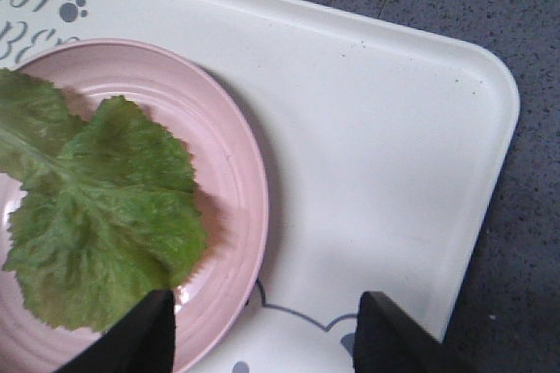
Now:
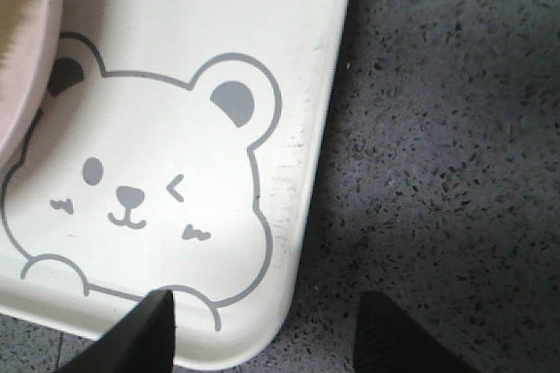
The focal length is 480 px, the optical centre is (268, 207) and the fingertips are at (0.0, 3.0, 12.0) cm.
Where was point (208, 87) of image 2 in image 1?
[339, 333]
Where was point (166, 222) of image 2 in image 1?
out of view
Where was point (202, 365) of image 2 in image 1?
out of view
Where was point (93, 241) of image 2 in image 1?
out of view
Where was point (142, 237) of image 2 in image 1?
out of view
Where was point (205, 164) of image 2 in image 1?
out of view
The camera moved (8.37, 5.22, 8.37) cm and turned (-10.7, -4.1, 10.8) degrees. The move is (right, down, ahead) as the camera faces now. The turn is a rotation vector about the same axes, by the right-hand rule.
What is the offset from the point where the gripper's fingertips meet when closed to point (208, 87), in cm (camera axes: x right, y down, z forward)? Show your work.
In image 1: (339, 333)
Lens distortion: small
Corrected for the turn = (339, 333) rotated by (10.7, 4.1, -10.8) degrees = (386, 224)
Parallax in x = 386 − 208 = 178 px
Pixels from centre = 386 − 268 = 118 px
Depth = (focal length × move right − pixels from centre × move ahead) / parallax = (480 × 8.37 − 118 × 8.37) / 178 = (4017.6 − 987.66) / 178 = 3029.94 / 178 = 17.0 cm
Right of the camera = (x − centre x) × depth / focal length = (208 − 268) × 17.0 / 480 = -2.1 cm
Down from the camera = (y − centre y) × depth / focal length = (87 − 207) × 17.0 / 480 = -4.2 cm
From the fingertips = (right, down, depth) − fingertips = (-2.1, -4.2, 17.0) − (0.0, 3.0, 12.0) = (-2.1, -7.2, 5.0) cm
Between the fingers? no
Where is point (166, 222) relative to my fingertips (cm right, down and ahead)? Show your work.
In image 1: out of view, so can't triangulate
Estimated depth ≈ 17.9 cm
Right of the camera = (x − centre x) × depth / focal length = (166 − 268) × 17.9 / 480 = -3.8 cm
Down from the camera = (y − centre y) × depth / focal length = (222 − 207) × 17.9 / 480 = 0.6 cm
From the fingertips = (right, down, depth) − fingertips = (-3.8, 0.6, 17.9) − (0.0, 3.0, 12.0) = (-3.8, -2.4, 5.9) cm
Between the fingers? no
